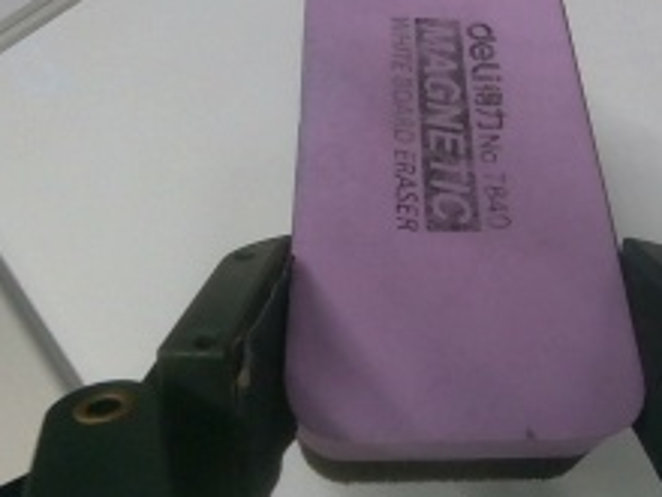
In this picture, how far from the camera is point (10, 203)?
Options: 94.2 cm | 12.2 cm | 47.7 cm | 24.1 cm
24.1 cm
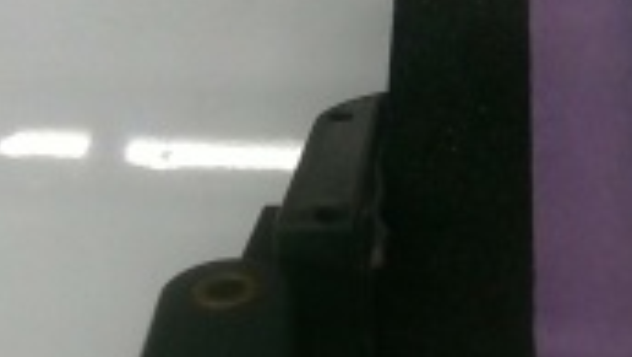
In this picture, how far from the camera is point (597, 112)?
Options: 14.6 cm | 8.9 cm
8.9 cm
